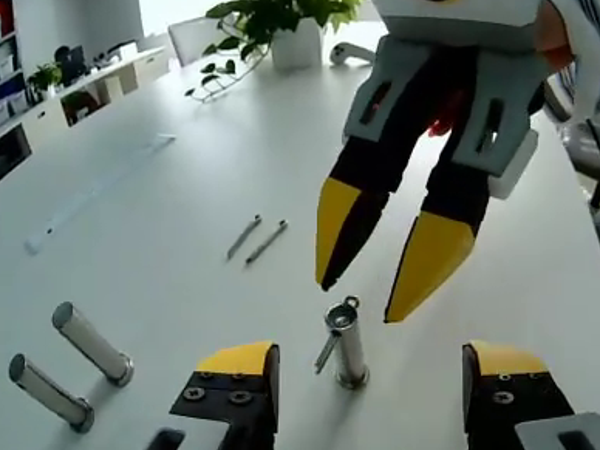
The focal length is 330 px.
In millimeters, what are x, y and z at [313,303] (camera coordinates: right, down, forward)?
(8, 53, 215)

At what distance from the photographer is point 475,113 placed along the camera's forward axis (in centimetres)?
11.5

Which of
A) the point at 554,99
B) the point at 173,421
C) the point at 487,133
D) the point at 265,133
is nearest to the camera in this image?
the point at 173,421

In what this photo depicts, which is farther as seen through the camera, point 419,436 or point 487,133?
point 419,436

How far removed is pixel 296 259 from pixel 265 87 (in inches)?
20.09

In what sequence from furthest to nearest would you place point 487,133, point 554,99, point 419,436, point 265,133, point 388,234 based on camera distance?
point 265,133 → point 388,234 → point 554,99 → point 419,436 → point 487,133

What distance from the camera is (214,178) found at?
1.213 ft

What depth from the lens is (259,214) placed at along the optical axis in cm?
29.5

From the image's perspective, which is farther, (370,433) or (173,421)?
(370,433)

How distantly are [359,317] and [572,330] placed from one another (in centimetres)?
14.5

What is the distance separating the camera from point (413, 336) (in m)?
0.181

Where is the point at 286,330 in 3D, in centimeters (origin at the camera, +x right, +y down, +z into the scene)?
(-1.0, 6.7, 20.2)

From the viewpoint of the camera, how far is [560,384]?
0.128 metres

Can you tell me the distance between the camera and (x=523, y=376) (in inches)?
2.89

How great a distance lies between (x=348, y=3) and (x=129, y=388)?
2.743 ft

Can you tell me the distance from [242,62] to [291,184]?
2.465 feet

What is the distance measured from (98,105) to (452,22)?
413.7 cm

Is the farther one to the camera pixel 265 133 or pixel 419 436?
pixel 265 133

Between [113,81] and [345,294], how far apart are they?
3632 millimetres

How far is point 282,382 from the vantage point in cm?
17.5

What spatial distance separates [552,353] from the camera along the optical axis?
0.144 m

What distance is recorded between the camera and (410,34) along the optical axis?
0.131 metres

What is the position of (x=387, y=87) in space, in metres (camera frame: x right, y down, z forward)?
(0.041, -0.067, 0.144)
